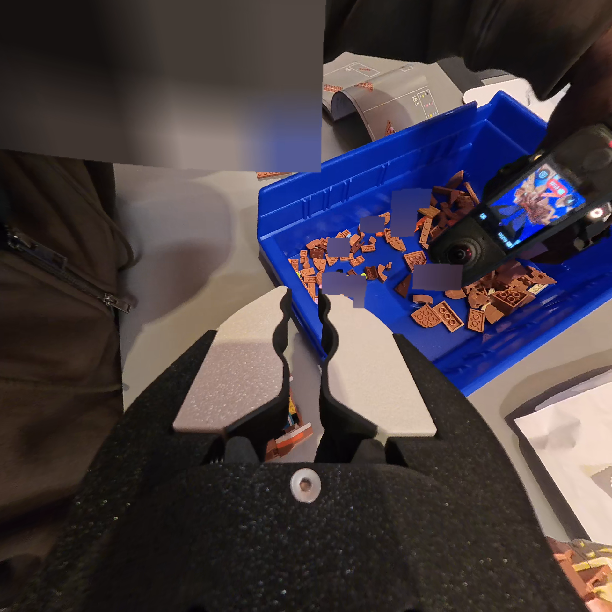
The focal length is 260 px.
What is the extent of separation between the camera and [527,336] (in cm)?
19.0

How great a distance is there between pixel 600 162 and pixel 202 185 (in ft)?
1.254

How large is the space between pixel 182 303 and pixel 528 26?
13.38 inches

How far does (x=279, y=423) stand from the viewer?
0.248 ft

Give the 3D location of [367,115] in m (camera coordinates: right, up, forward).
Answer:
(0.084, 0.258, 0.348)

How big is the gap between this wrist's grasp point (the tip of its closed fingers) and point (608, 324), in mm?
361

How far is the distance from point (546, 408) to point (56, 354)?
414 millimetres

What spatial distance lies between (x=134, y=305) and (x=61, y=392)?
0.111 metres

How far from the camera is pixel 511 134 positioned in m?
0.268

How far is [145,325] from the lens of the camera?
282 mm

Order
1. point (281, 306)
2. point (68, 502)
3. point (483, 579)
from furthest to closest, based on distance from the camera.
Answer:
point (68, 502)
point (281, 306)
point (483, 579)

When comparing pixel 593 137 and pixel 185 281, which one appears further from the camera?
pixel 185 281

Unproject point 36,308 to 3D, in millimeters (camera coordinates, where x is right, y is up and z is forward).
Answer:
(-198, -2, 188)

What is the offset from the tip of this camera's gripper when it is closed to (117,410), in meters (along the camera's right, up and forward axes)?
(-0.185, -0.111, 0.108)

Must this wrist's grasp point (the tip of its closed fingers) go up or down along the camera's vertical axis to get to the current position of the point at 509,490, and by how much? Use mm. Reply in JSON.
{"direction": "down", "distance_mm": 47}

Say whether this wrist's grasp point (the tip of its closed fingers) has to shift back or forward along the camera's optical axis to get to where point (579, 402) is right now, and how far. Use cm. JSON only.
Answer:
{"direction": "forward", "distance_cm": 7.8}

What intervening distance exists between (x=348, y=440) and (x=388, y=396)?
16 mm

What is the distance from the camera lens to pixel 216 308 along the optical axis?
11.39 inches

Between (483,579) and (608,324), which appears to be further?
(608,324)

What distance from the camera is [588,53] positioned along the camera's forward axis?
0.476ft

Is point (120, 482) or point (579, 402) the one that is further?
point (579, 402)

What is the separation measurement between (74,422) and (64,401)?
2.0cm

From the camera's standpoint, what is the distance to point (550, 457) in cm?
21.7

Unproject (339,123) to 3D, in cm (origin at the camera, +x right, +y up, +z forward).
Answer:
(5.3, 28.6, 40.2)

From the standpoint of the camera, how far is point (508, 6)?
0.141m

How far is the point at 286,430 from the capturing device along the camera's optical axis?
8.69 inches

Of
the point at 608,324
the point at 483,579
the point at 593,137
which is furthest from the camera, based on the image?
the point at 608,324
